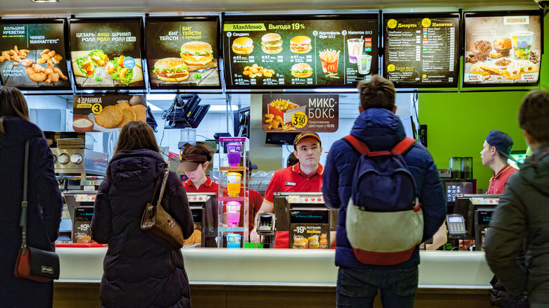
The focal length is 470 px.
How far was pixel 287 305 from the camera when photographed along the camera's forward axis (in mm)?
2814

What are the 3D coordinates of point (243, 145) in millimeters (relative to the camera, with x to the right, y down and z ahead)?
(-218, -61, 3293)

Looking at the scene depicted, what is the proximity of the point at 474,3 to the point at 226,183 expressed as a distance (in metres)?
3.09

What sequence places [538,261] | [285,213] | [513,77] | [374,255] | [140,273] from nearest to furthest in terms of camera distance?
[538,261]
[374,255]
[140,273]
[285,213]
[513,77]

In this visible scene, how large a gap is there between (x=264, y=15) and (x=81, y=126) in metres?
2.19

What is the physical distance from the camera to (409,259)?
6.49 ft

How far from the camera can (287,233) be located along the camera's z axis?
388cm

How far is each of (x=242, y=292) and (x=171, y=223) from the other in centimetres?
80

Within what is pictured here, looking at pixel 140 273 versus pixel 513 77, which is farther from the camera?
pixel 513 77

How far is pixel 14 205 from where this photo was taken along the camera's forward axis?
2.31 meters

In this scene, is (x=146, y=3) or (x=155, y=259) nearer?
(x=155, y=259)

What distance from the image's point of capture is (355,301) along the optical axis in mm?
1965

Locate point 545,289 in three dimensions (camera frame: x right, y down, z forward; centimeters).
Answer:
(90, 45, 158)

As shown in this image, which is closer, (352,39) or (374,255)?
(374,255)

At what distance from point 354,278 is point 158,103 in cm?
1058

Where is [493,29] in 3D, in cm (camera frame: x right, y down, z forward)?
(205, -116, 443)

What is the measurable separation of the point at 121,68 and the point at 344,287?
11.6ft

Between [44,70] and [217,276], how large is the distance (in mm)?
3141

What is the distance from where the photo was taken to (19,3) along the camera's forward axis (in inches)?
185

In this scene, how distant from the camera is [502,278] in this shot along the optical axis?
168 centimetres

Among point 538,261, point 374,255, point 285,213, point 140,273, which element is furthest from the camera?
point 285,213

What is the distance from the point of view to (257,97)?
7.17m

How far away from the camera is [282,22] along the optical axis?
14.9ft
